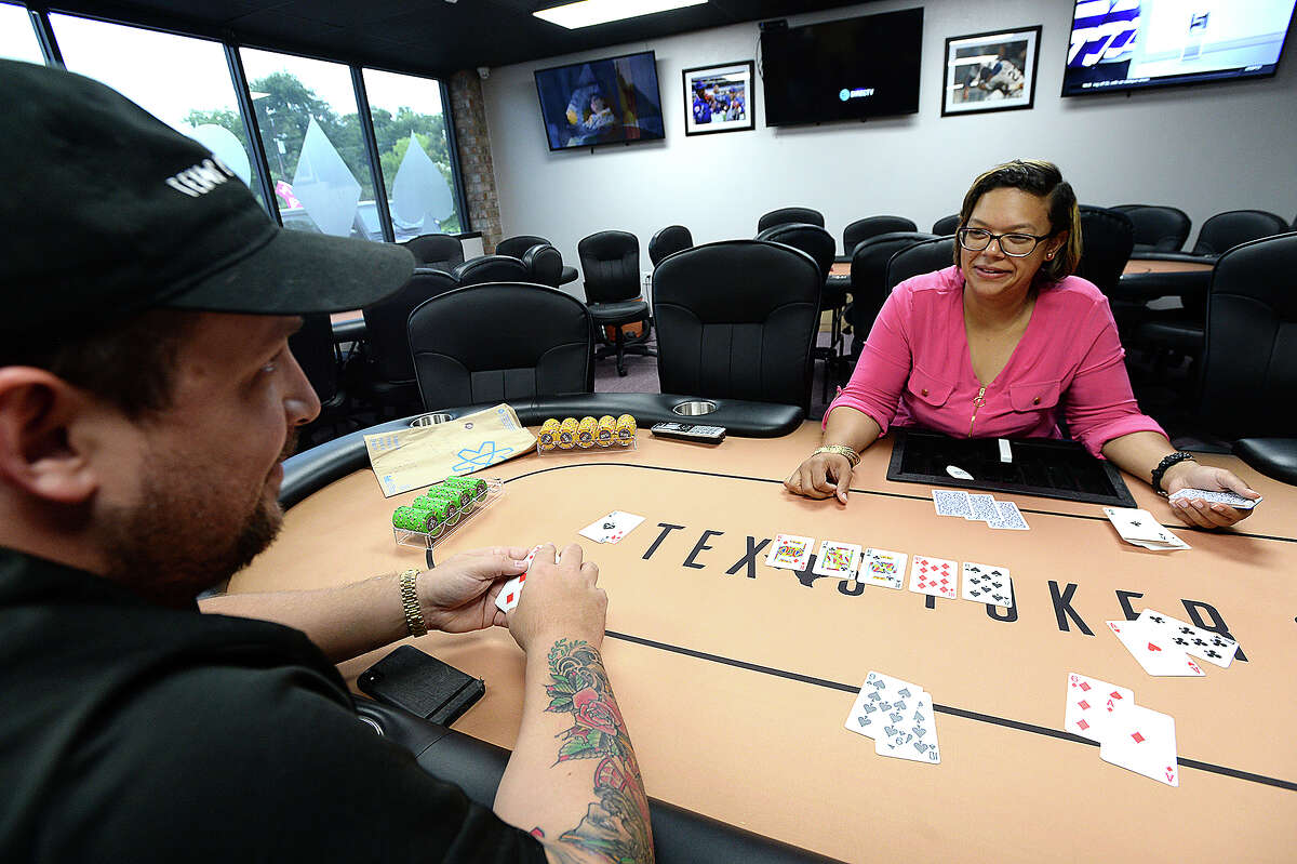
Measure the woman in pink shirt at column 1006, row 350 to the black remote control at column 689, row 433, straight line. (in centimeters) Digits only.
57
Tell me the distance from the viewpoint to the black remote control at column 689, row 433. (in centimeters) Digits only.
131
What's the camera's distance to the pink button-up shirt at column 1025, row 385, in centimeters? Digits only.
127
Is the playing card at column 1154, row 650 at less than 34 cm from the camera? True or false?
false
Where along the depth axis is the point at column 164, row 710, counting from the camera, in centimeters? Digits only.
47
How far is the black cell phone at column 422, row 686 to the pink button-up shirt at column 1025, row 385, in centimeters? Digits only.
107
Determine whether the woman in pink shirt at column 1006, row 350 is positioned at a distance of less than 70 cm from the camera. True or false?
false
